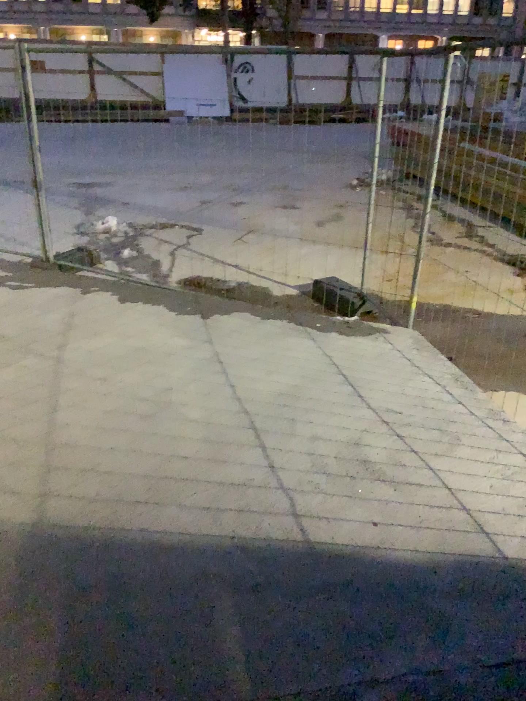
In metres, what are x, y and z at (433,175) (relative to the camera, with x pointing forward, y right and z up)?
(3.53, 1.04, 1.02)

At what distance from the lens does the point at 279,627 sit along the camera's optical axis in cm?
168

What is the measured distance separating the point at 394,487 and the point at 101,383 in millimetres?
1720

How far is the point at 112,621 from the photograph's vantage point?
1.70 m

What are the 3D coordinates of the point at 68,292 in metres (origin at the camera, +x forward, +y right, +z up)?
(4.77, -1.59, 0.41)

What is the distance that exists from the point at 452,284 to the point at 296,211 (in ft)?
4.15

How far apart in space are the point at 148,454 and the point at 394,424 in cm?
116

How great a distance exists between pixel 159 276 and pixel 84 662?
3683 mm

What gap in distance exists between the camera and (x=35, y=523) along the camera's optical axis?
2.12m

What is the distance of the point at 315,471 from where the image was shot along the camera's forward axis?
7.93 feet

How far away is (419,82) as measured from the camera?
3365 millimetres

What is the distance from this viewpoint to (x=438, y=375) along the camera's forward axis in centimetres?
324

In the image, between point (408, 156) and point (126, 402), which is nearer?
point (126, 402)

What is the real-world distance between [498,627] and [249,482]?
3.38 ft

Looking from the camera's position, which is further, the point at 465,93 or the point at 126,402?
the point at 465,93

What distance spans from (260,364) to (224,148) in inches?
66.9

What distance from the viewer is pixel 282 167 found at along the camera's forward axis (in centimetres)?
401

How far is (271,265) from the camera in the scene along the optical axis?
4355 mm

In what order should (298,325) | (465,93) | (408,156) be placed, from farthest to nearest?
(298,325), (408,156), (465,93)

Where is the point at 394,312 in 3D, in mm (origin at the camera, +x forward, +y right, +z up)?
(4129, 943, 218)

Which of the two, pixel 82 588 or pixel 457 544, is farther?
pixel 457 544

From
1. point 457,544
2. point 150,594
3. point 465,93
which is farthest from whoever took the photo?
point 465,93

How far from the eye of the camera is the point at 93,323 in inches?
162
